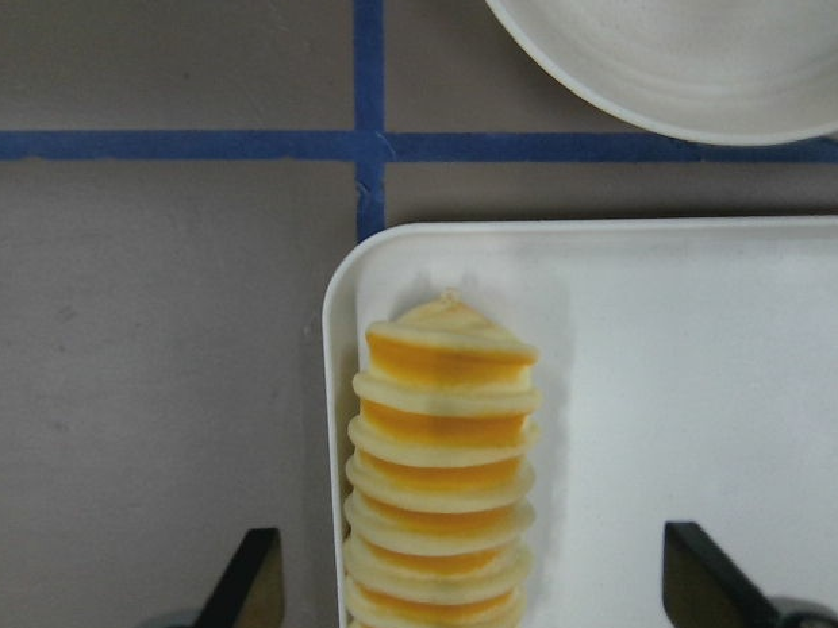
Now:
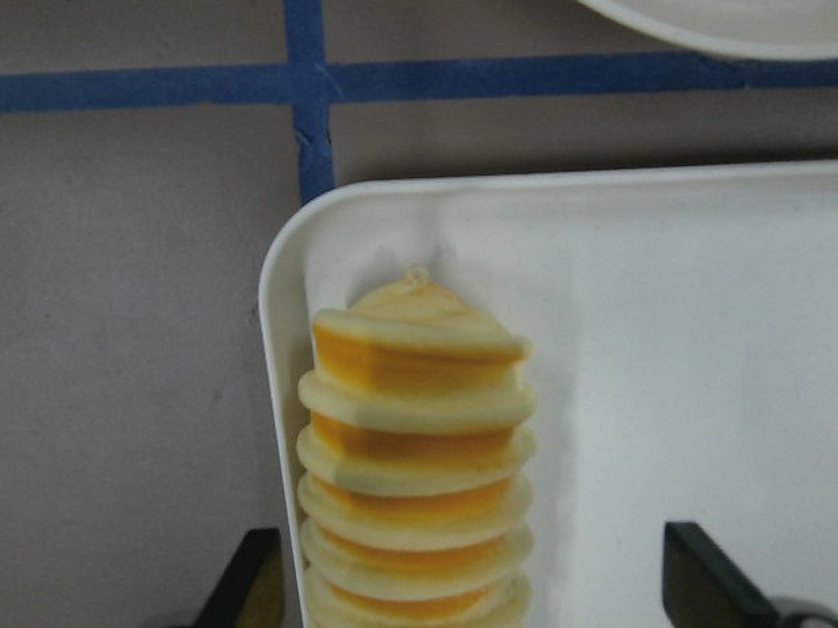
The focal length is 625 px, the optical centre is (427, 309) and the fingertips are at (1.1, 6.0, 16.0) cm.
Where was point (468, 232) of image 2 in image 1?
[488, 265]
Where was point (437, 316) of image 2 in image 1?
[467, 327]
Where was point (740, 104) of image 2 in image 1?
[697, 173]
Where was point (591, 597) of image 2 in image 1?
[579, 570]
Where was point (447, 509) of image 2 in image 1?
[472, 478]
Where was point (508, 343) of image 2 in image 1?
[522, 349]
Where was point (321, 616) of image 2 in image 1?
[361, 575]
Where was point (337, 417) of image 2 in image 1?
[389, 404]
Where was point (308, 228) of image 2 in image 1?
[364, 259]
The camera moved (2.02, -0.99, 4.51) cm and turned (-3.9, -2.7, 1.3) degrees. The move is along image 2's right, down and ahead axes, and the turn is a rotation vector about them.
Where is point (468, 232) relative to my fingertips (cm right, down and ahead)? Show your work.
Match in image 1: (488, 265)
Lens distortion: small
Corrected for the turn = (488, 265) rotated by (3.9, 2.7, -1.3) degrees = (517, 220)
Disparity in x = 517 − 468 = 49 px
Pixels from centre = 517 − 427 = 90 px
Depth = (focal length × move right − pixels from centre × move ahead) ÷ disparity = (625 × 2.02 − 90 × 4.51) ÷ 49 = (1262.5 − 405.9) ÷ 49 = 856.6 ÷ 49 = 17.5 cm
Right of the camera = (x − centre x) × depth ÷ focal length = (468 − 427) × 17.5 ÷ 625 = 1.1 cm
Down from the camera = (y − centre y) × depth ÷ focal length = (232 − 309) × 17.5 ÷ 625 = -2.2 cm
Offset = (right, down, depth) − fingertips = (1.1, -2.2, 17.5) − (1.1, 6.0, 16.0) = (0.0, -8.2, 1.5) cm
Between the fingers? no
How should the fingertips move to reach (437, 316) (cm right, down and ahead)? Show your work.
Match in image 1: (467, 327)
Lens distortion: small
Corrected for the turn = (467, 327) rotated by (3.9, 2.7, -1.3) degrees = (497, 283)
Disparity in x = 497 − 437 = 60 px
Pixels from centre = 497 − 427 = 70 px
Depth = (focal length × move right − pixels from centre × move ahead) ÷ disparity = (625 × 2.02 − 70 × 4.51) ÷ 60 = (1262.5 − 315.7) ÷ 60 = 946.8 ÷ 60 = 15.8 cm
Right of the camera = (x − centre x) × depth ÷ focal length = (437 − 427) × 15.8 ÷ 625 = 0.3 cm
Down from the camera = (y − centre y) × depth ÷ focal length = (316 − 309) × 15.8 ÷ 625 = 0.2 cm
Offset = (right, down, depth) − fingertips = (0.3, 0.2, 15.8) − (1.1, 6.0, 16.0) = (-0.8, -5.8, -0.2) cm
Between the fingers? no
